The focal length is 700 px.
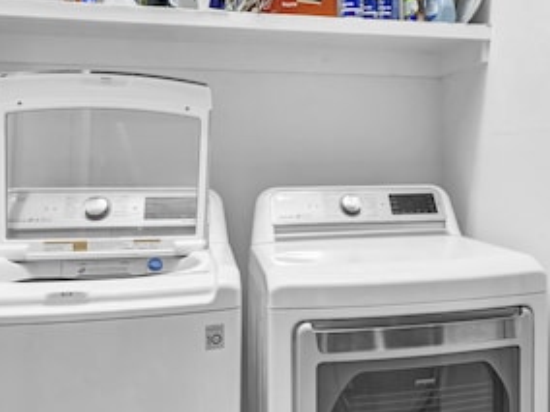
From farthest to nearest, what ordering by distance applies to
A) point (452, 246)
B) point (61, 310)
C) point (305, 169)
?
point (305, 169) > point (452, 246) > point (61, 310)

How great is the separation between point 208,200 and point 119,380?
0.66 m

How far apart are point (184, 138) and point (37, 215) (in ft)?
1.56

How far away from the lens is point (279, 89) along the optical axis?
244 cm

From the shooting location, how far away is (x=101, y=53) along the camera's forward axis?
234 centimetres

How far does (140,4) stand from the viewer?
2129mm

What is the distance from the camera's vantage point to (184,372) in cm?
163

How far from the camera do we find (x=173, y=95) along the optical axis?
2.09m

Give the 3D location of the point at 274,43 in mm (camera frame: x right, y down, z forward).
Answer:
(1, -550, 2349)

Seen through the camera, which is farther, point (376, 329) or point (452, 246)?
point (452, 246)

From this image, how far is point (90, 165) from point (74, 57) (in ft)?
1.18

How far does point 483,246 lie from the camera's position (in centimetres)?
195

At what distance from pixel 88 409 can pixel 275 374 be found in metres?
0.40

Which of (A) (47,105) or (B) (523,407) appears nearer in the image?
(B) (523,407)

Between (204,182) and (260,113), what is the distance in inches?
17.9

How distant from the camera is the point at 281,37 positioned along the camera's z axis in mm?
2208

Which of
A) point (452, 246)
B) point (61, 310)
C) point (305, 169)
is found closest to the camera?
point (61, 310)

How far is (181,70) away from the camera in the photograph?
7.81ft

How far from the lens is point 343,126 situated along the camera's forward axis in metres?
2.48

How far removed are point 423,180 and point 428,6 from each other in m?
0.66

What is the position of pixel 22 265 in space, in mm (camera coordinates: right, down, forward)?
(-644, 150, 1952)

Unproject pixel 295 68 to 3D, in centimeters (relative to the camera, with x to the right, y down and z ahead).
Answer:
(7, -48, 242)

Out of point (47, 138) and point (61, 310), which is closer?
point (61, 310)
